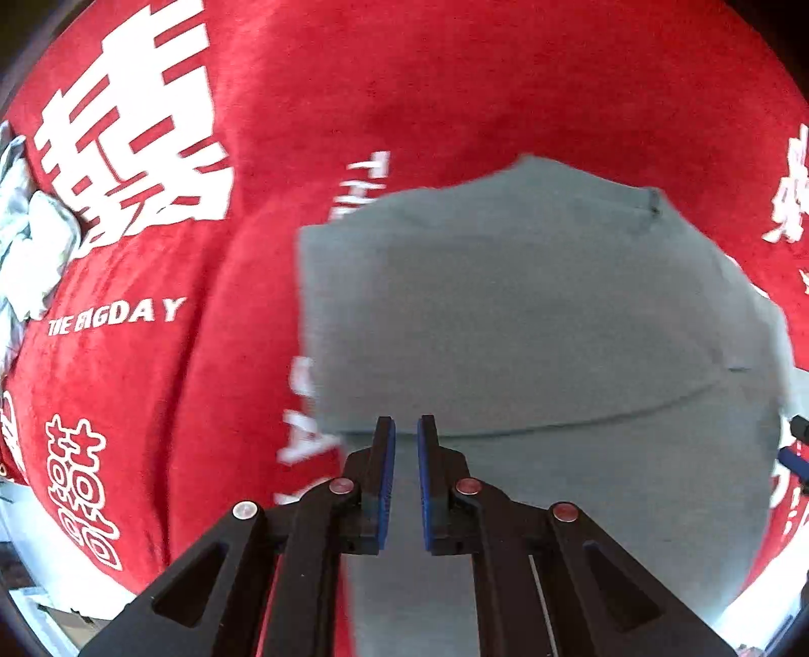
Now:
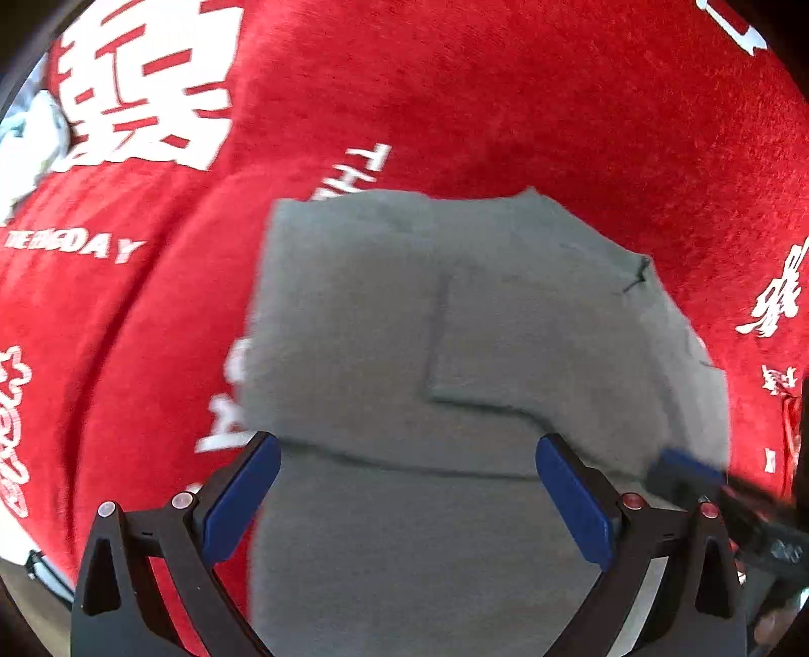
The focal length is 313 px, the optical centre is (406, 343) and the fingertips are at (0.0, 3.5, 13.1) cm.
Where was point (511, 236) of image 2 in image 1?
[521, 204]
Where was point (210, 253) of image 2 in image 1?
[251, 291]
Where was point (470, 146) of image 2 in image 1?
[458, 132]
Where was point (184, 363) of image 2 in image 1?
[253, 392]
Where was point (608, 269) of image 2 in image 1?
[621, 211]
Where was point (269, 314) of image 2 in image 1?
[321, 328]
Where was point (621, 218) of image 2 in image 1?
[620, 159]
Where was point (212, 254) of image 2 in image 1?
[253, 292]
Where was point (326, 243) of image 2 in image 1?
[355, 256]
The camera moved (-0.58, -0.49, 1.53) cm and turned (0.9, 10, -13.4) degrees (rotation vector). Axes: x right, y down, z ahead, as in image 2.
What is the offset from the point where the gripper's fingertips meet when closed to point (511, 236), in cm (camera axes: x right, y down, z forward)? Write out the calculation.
Match in image 1: (521, 204)
Lens distortion: too large to triangulate
Depth by eye ≈ 22.5 cm
Right of the camera ≈ 8.3 cm
Down from the camera ≈ -8.4 cm
From the fingertips = (right, down, depth) - fingertips = (8.3, -8.4, 22.5) - (0.0, 3.5, 13.1) = (8.3, -11.9, 9.4) cm
Between the fingers? no
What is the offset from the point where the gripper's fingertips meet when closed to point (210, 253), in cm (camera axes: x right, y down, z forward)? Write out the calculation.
Match in image 1: (251, 291)
Lens distortion: too large to triangulate
Depth by eye ≈ 19.4 cm
Right of the camera ≈ -14.7 cm
Down from the camera ≈ -6.8 cm
From the fingertips = (right, down, depth) - fingertips = (-14.7, -6.8, 19.4) - (0.0, 3.5, 13.1) = (-14.7, -10.3, 6.3) cm
Between the fingers? no
